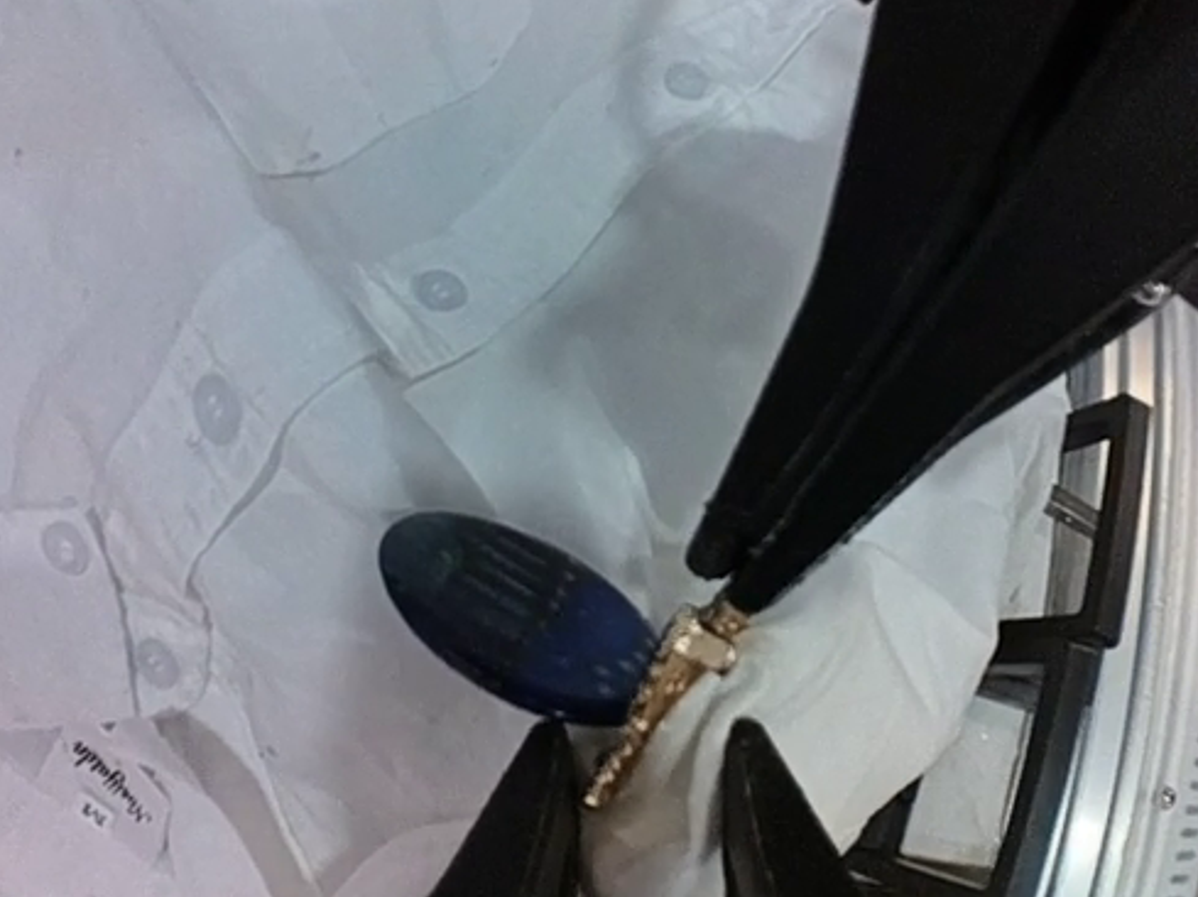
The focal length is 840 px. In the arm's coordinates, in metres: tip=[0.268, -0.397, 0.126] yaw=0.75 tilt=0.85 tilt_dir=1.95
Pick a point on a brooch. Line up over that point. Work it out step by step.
Brooch: pixel (508, 609)
Going straight down, the gripper lands at: (647, 759)
Gap right in the image ~ -0.016 m
Gap up in the image ~ 0.019 m
Image right, in the arm's axes = (cos(yaw), sin(yaw)) = (cos(0.75), sin(0.75)) = (0.732, 0.682)
Image up, in the arm's axes = (-sin(yaw), cos(yaw)) = (-0.682, 0.732)
Move = gap right * image right + gap up * image up = -0.016 * (0.732, 0.682) + 0.019 * (-0.682, 0.732) = (-0.025, 0.003) m
Goal = tip + move = (0.268, -0.397) + (-0.025, 0.003) = (0.243, -0.394) m
Length of the move = sqrt((-0.025)**2 + 0.003**2) = 0.025 m
Lined up to begin with (within 0.02 m)? 0.025 >= 0.02, so no
